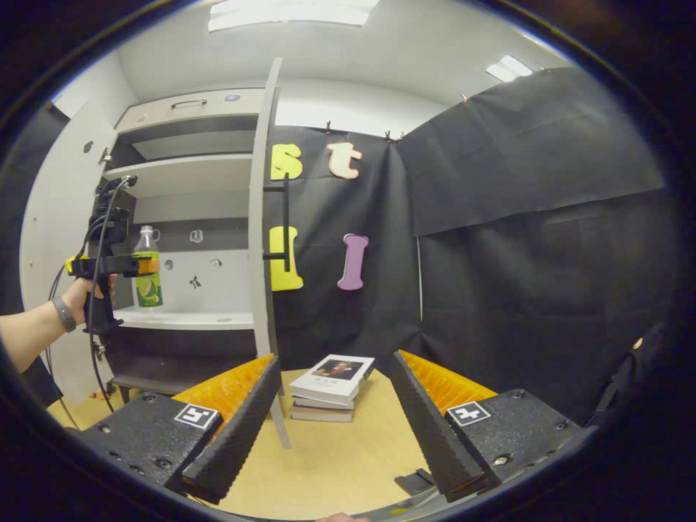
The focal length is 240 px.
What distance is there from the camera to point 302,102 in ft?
3.91

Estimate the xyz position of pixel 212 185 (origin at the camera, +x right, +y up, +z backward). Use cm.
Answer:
(-41.4, 26.8, -59.4)

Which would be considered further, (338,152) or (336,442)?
(338,152)

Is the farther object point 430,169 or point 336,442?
point 430,169

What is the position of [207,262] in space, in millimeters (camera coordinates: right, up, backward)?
(-436, -4, -631)

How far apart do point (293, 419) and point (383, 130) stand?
1.76 metres

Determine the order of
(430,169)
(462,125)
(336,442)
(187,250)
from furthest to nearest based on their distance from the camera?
(430,169)
(462,125)
(187,250)
(336,442)

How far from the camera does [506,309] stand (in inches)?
28.71

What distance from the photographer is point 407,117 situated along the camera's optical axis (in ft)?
5.10

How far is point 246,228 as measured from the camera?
0.68m

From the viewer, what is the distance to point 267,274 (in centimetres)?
46.9

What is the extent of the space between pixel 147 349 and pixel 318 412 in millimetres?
642

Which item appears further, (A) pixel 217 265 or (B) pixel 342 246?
(B) pixel 342 246

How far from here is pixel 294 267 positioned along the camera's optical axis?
37.23 inches

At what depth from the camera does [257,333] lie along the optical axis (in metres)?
0.24

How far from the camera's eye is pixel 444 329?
39.23 inches

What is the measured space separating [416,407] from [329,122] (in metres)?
1.50

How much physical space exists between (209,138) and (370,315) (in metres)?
1.07

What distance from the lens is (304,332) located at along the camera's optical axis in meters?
0.97

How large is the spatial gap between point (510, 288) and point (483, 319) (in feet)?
0.61

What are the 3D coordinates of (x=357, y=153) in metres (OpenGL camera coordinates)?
(0.063, 0.660, -1.135)

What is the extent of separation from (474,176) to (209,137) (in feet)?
3.31

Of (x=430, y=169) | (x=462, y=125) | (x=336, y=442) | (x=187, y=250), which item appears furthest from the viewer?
(x=430, y=169)
